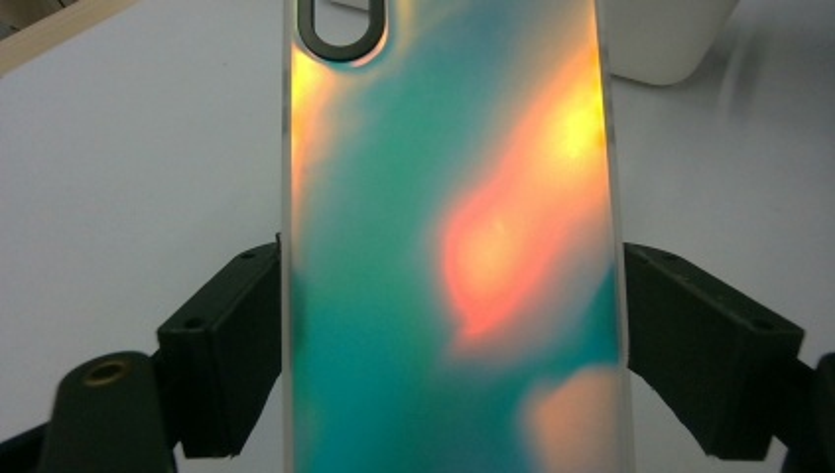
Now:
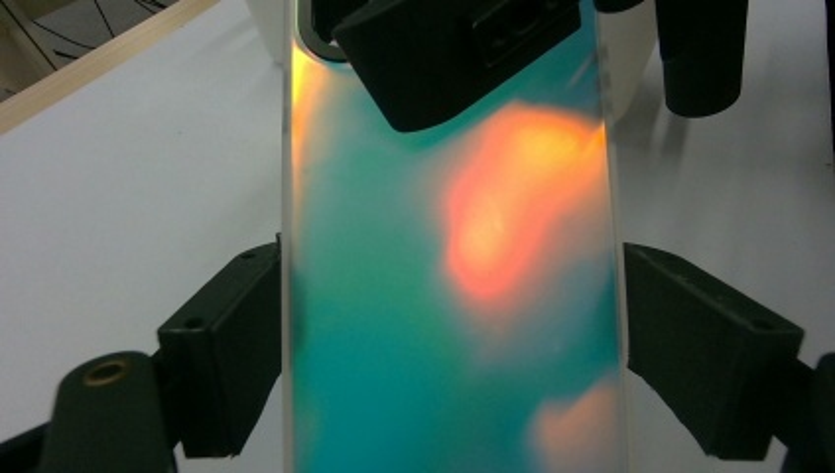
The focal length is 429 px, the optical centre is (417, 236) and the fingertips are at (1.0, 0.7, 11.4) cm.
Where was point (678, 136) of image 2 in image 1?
[746, 95]
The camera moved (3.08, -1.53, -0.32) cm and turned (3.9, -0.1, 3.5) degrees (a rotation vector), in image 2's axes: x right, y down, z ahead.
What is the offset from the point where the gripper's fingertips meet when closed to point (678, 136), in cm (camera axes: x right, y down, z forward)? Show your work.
Same point in image 1: (746, 95)
Lens distortion: small
Corrected for the turn = (746, 95) rotated by (-3.9, 0.1, -3.5) degrees = (732, 107)
Shift in x = 732 - 678 = 54 px
Pixels from centre = 732 - 417 = 315 px
Depth = (focal length * move right - pixels from centre * move ahead) / shift = (429 * 3.08 - 315 * (-0.32)) / 54 = (1321.32 - (-100.8)) / 54 = 1422.12 / 54 = 26.3 cm
Right of the camera = (x - centre x) * depth / focal length = (678 - 417) * 26.3 / 429 = 16.0 cm
Down from the camera = (y - centre y) * depth / focal length = (136 - 236) * 26.3 / 429 = -6.1 cm
From the fingertips = (right, down, depth) - fingertips = (16.0, -6.1, 26.3) - (1.0, 0.7, 11.4) = (15.0, -6.8, 14.9) cm
Between the fingers? no
